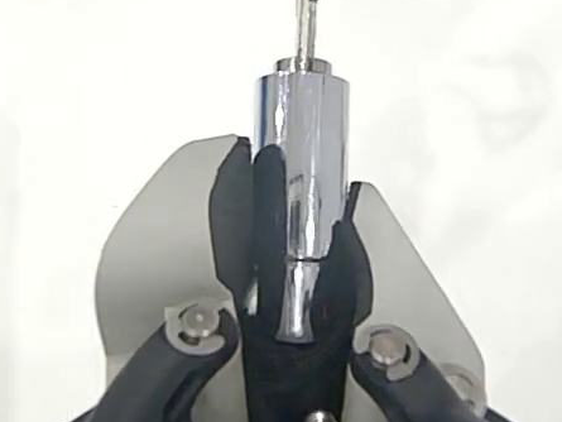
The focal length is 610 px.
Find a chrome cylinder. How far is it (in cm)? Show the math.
Location: (298, 104)
Opposite edges: (301, 66), (301, 343)
Apparent size = 343 - 66 = 277 px
Real size ≈ 5.2 cm
Depth = focal length * real size / apparent size = 610 * 5.2 / 277 = 11.5 cm
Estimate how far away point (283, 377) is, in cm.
10.3
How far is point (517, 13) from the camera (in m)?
0.387
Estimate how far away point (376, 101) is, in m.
0.353
